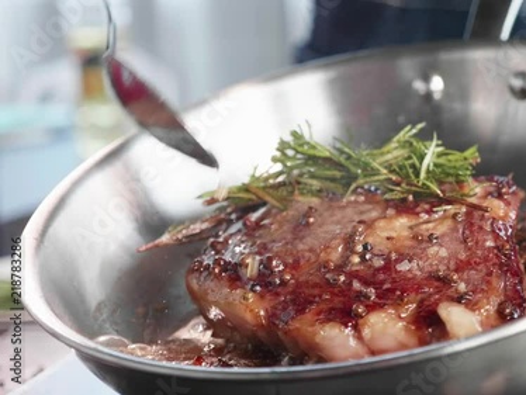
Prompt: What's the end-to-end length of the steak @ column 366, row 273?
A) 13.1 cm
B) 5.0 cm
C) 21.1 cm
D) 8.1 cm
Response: A)

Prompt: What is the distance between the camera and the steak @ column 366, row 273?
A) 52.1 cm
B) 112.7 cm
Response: A)

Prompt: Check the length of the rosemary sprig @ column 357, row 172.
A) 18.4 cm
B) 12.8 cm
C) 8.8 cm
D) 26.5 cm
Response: B)

